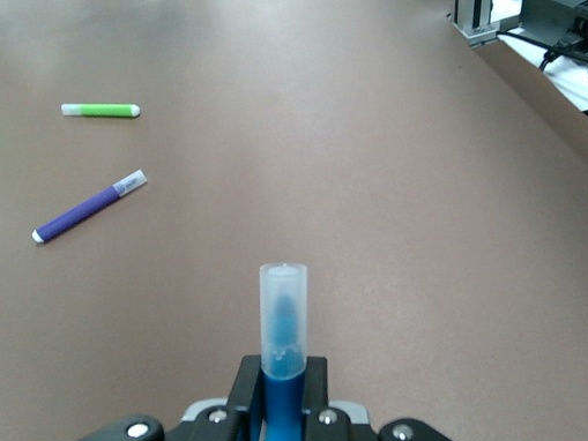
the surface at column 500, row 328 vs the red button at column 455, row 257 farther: Not visible.
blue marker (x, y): column 284, row 326
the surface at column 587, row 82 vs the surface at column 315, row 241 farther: surface at column 587, row 82
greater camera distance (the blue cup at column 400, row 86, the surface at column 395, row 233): Not in this picture.
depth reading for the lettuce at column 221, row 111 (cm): Lettuce not visible.
